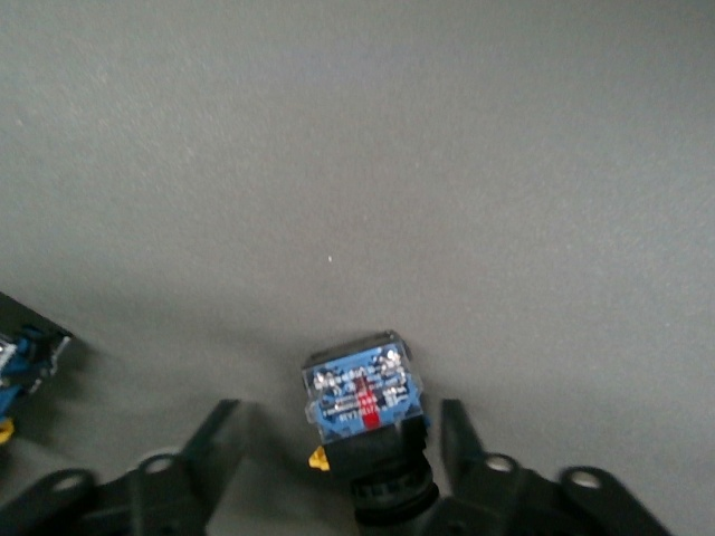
please estimate depth for the surface at (140, 501)
[meters]
0.098
please estimate depth for the surface at (521, 204)
[meters]
0.164
please estimate depth for the surface at (472, 107)
[meters]
0.163
please estimate depth for the surface at (377, 314)
[meters]
0.161
please estimate depth for the surface at (210, 438)
[meters]
0.130
